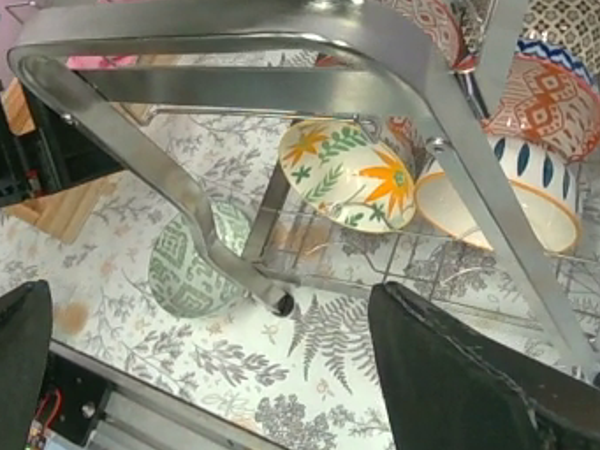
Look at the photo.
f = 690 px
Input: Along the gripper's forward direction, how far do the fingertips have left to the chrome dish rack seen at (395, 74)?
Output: Approx. 7 cm
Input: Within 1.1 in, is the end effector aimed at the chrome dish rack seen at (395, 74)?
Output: No
